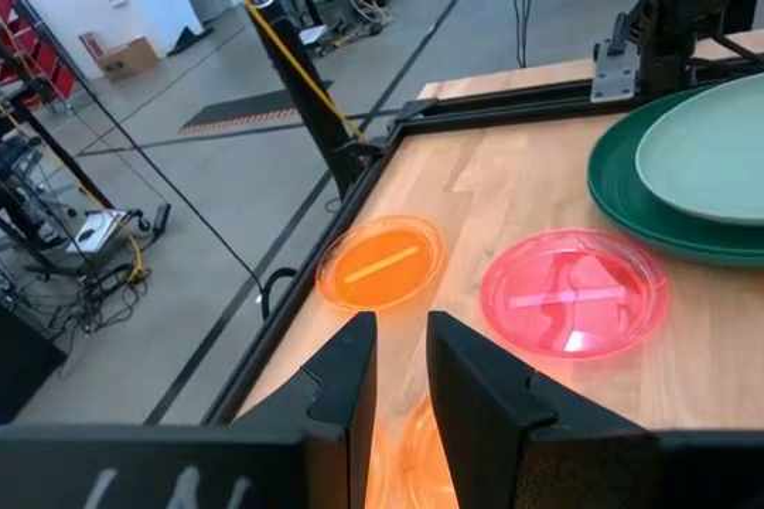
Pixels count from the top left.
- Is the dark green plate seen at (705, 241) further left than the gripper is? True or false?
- false
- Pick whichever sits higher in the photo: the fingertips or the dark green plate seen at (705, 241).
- the dark green plate seen at (705, 241)
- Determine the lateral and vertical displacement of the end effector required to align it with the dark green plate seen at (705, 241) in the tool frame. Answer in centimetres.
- right: 29.3 cm, then down: 6.7 cm
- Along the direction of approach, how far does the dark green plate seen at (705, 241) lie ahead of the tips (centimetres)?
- 28.9 cm
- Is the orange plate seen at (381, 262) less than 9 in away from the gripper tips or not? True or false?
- false
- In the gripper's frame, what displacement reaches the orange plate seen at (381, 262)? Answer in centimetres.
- right: 1.2 cm, then down: 13.9 cm, then forward: 42.7 cm
